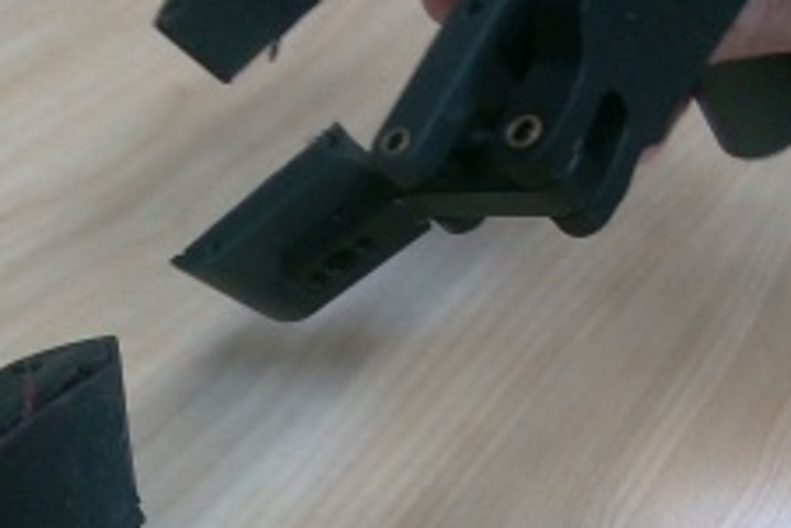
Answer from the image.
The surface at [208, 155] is 0.0 centimeters above the table.
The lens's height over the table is 20.1 centimeters.
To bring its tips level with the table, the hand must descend 10.1 centimeters.
